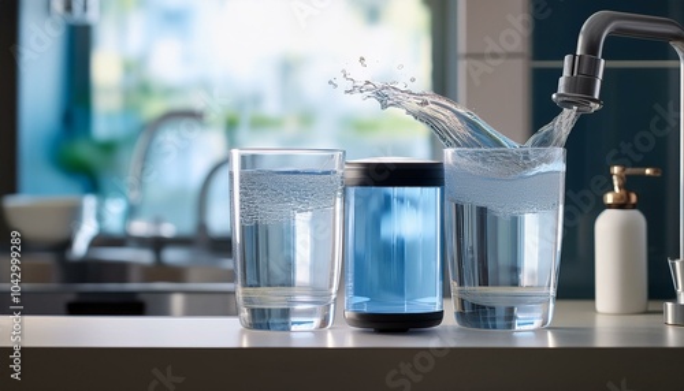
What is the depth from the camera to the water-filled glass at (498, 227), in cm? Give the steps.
Edge pixels: (505, 148), (505, 330)
Real size parallel to the image plane ≈ 12.7 cm
Size in pixels = 330 − 148 = 182 px
Focal length ≈ 2150 px
Depth = focal length × real size ÷ size in pixels = 2150 × 12.7 ÷ 182 = 150.0 cm
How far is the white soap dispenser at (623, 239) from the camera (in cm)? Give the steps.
Edge pixels: (631, 167), (615, 314)
Real size parallel to the image plane ≈ 11.6 cm
Size in pixels = √((631 − 615)² + (314 − 167)²) = 148 px
Depth = focal length × real size ÷ size in pixels = 2150 × 11.6 ÷ 148 = 168.5 cm
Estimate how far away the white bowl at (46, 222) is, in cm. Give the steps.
Edge pixels: (3, 212), (79, 213)
Real size parallel to the image plane ≈ 8.5 cm
Size in pixels = √((79 − 3)² + (213 − 212)²) = 76 px
Depth = focal length × real size ÷ size in pixels = 2150 × 8.5 ÷ 76 = 240.5 cm
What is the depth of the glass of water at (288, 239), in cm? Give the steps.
Edge pixels: (288, 148), (288, 330)
Real size parallel to the image plane ≈ 12.6 cm
Size in pixels = 330 − 148 = 182 px
Depth = focal length × real size ÷ size in pixels = 2150 × 12.6 ÷ 182 = 148.8 cm
